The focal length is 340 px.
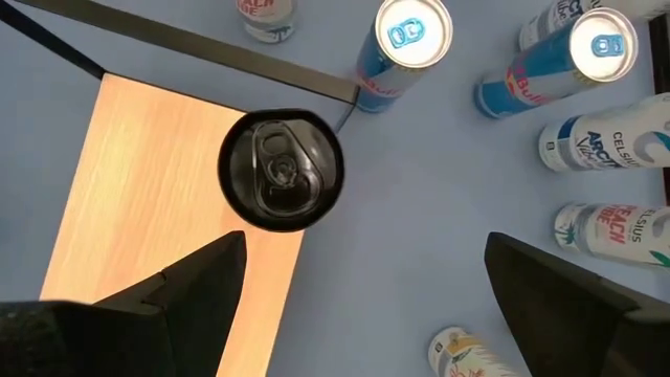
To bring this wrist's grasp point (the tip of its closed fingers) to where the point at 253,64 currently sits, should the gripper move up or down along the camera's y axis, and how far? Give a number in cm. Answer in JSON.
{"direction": "up", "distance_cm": 7.9}

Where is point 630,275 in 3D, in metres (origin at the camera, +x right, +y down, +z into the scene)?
(0.329, 0.098, 0.379)

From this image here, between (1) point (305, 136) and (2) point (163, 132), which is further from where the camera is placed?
(2) point (163, 132)

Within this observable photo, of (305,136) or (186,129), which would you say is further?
(186,129)

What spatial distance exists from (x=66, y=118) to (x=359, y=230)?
31.1 centimetres

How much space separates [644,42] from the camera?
0.40 meters

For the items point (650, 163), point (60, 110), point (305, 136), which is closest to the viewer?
point (305, 136)

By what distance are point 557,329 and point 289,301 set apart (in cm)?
29.6

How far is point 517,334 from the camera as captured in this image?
9.0cm

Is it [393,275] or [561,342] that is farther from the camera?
[393,275]

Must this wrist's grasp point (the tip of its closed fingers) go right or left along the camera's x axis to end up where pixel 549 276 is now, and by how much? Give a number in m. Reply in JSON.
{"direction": "right", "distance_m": 0.038}

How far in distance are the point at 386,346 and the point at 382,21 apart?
301mm

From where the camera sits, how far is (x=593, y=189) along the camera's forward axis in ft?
1.26

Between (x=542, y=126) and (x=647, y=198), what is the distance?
0.517ft

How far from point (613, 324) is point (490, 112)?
1.102 ft

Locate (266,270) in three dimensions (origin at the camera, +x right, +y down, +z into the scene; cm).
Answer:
(-6.4, 7.1, 29.4)

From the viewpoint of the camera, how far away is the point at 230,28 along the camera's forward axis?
35.7cm

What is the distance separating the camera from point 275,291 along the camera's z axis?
0.969ft

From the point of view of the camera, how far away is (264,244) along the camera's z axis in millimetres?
295

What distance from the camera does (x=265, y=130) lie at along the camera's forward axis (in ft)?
0.49

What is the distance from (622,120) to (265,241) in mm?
313

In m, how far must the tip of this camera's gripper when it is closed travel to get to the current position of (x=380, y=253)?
0.26

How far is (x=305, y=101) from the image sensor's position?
1.194ft

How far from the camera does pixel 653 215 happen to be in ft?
0.91

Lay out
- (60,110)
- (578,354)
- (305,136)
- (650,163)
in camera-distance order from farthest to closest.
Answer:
(60,110), (650,163), (305,136), (578,354)

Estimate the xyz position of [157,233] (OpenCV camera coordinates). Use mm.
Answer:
(-153, 36, 283)

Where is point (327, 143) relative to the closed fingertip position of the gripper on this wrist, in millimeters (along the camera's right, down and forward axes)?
(-16, -39, 46)
